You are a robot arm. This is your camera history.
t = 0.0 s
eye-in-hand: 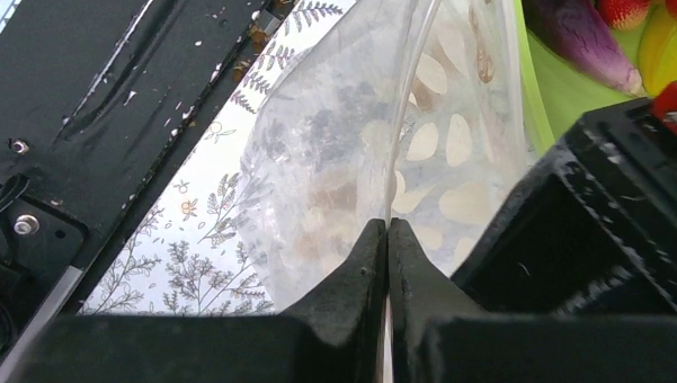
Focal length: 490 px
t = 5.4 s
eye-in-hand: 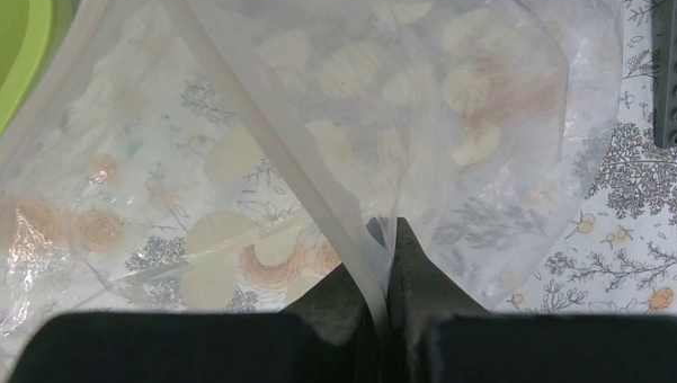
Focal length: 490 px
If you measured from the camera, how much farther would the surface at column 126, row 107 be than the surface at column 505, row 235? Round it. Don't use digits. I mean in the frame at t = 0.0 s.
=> Twenty-four centimetres
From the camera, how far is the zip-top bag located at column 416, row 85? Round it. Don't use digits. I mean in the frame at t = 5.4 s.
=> Thirty centimetres
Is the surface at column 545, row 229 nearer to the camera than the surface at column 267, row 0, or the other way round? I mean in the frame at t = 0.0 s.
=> The surface at column 545, row 229
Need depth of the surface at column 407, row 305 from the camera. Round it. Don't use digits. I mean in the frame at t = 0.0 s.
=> Eight centimetres
